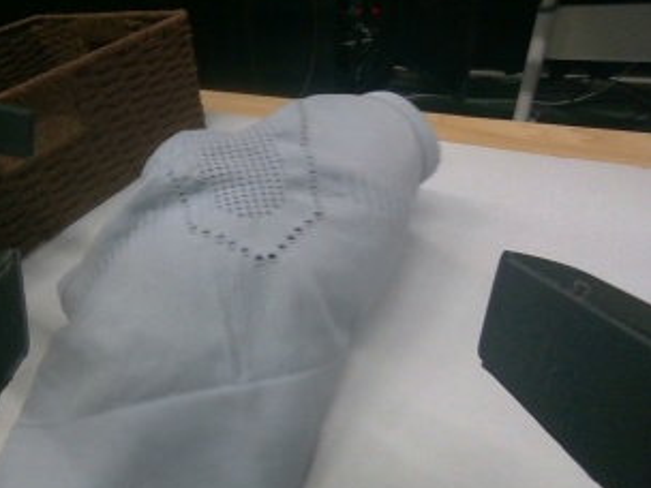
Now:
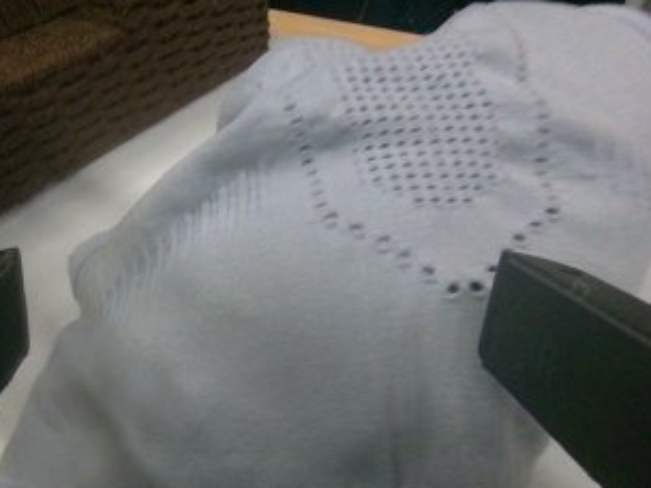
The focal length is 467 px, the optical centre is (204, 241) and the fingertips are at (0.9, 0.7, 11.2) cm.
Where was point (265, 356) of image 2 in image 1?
[163, 304]
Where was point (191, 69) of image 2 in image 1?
[144, 147]
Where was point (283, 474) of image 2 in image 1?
[176, 364]
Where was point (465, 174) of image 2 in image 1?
[267, 199]
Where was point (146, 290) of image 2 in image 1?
[102, 283]
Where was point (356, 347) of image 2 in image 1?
[209, 293]
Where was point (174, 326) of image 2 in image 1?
[117, 298]
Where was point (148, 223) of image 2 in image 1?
[102, 247]
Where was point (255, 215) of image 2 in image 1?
[157, 232]
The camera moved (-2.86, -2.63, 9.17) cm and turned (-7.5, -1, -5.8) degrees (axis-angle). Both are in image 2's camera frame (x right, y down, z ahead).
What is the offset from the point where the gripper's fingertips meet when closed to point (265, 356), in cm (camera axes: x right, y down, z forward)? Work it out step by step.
In image 1: (163, 304)
Lens distortion: small
With the camera's turn undone = (163, 304) rotated by (7.5, 1, 5.8) degrees = (168, 239)
Disparity in y = 239 − 356 = -117 px
Pixels from centre = 239 − 241 = -2 px
Depth = (focal length × move down − pixels from centre × move ahead) ÷ disparity = (467 × (-2.63) − (-2) × 9.17) ÷ (-117) = (-1228.21 − (-18.34)) ÷ (-117) = -1209.87 ÷ (-117) = 10.3 cm
Right of the camera = (x − centre x) × depth ÷ focal length = (265 − 204) × 10.3 ÷ 467 = 1.3 cm
Down from the camera = (y − centre y) × depth ÷ focal length = (356 − 241) × 10.3 ÷ 467 = 2.5 cm
From the fingertips = (right, down, depth) − fingertips = (1.3, 2.5, 10.3) − (0.9, 0.7, 11.2) = (0.4, 1.8, -0.9) cm
Between the fingers? maybe
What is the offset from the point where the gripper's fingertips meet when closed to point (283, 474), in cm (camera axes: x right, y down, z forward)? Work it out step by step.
In image 1: (176, 364)
Lens distortion: small
With the camera's turn undone = (176, 364) rotated by (7.5, 1, 5.8) degrees = (176, 298)
Disparity in y = 298 − 474 = -176 px
Pixels from centre = 298 − 241 = 57 px
Depth = (focal length × move down − pixels from centre × move ahead) ÷ disparity = (467 × (-2.63) − 57 × 9.17) ÷ (-176) = (-1228.21 − 522.69) ÷ (-176) = -1750.9 ÷ (-176) = 9.9 cm
Right of the camera = (x − centre x) × depth ÷ focal length = (283 − 204) × 9.9 ÷ 467 = 1.7 cm
Down from the camera = (y − centre y) × depth ÷ focal length = (474 − 241) × 9.9 ÷ 467 = 4.9 cm
From the fingertips = (right, down, depth) − fingertips = (1.7, 4.9, 9.9) − (0.9, 0.7, 11.2) = (0.8, 4.2, -1.3) cm
Between the fingers? no
